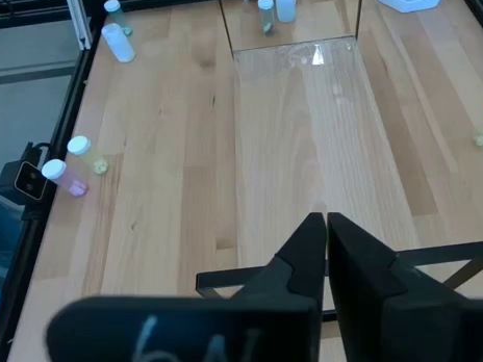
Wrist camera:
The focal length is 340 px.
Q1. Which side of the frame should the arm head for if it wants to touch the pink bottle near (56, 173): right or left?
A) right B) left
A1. B

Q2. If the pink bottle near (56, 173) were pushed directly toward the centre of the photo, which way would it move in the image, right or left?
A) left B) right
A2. B

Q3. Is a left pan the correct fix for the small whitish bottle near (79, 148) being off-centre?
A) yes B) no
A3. A

